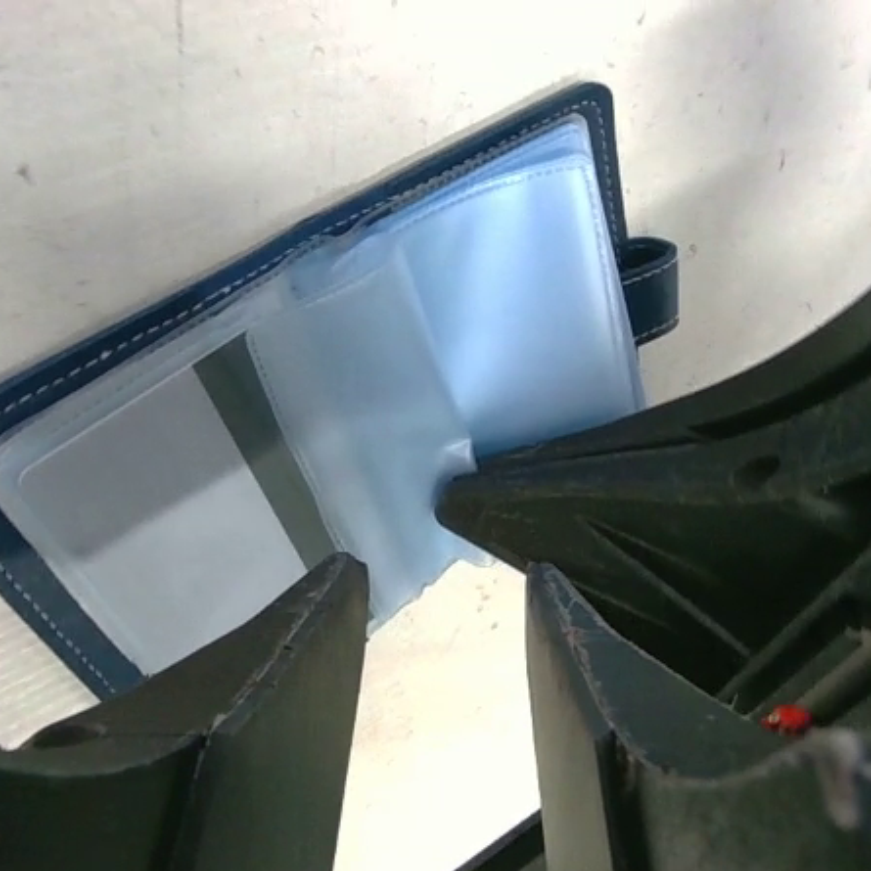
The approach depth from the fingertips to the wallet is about 4 cm.
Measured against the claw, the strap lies right.
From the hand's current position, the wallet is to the left.
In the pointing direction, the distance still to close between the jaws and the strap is 10 cm.
